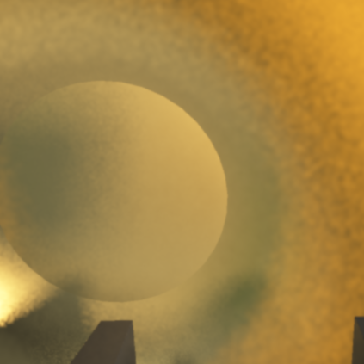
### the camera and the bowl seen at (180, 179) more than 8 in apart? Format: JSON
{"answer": false}

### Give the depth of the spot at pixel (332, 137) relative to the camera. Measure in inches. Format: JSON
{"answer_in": 4.7}

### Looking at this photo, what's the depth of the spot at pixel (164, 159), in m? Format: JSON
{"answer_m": 0.145}

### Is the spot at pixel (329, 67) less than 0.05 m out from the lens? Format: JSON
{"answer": false}

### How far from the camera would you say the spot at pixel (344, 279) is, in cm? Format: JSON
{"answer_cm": 12.6}

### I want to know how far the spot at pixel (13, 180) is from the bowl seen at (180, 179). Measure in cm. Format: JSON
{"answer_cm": 4.9}

